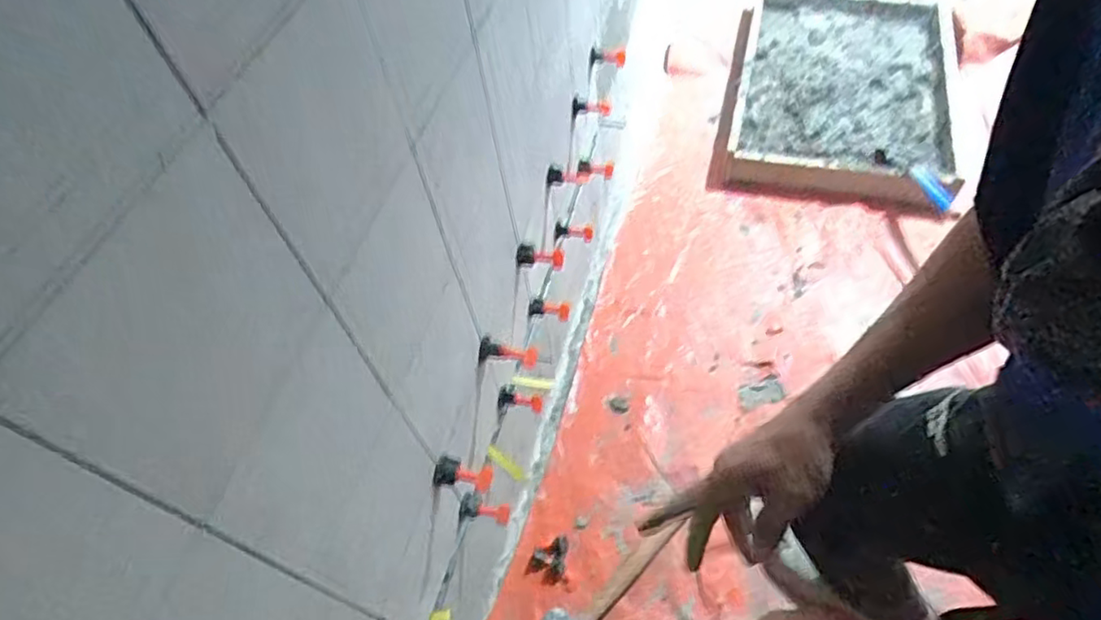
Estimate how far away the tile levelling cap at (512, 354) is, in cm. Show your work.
Opposite edges: (478, 349), (538, 354)
Physical span ≈ 7.2 cm
Apparent span = √((538 − 478)² + (354 − 349)²) = 60 px
Focal length ≈ 630 px
Distance = focal length × physical span / apparent span = 630 × 7.2 / 60 = 75.6 cm
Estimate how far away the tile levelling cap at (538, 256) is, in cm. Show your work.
Opposite edges: (515, 254), (564, 258)
Physical span ≈ 6.7 cm
Apparent span = √((564 − 515)² + (258 − 254)²) = 49 px
Distance = focal length × physical span / apparent span = 630 × 6.7 / 49 = 86.1 cm
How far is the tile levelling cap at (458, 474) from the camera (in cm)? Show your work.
Opposite edges: (433, 470), (493, 477)
Physical span ≈ 6.5 cm
Apparent span = √((493 − 433)² + (477 − 470)²) = 60 px
Distance = focal length × physical span / apparent span = 630 × 6.5 / 60 = 68.2 cm
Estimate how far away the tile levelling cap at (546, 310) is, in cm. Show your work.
Opposite edges: (528, 307), (570, 312)
Physical span ≈ 6.5 cm
Apparent span = √((570 − 528)² + (312 − 307)²) = 42 px
Distance = focal length × physical span / apparent span = 630 × 6.5 / 42 = 97.5 cm
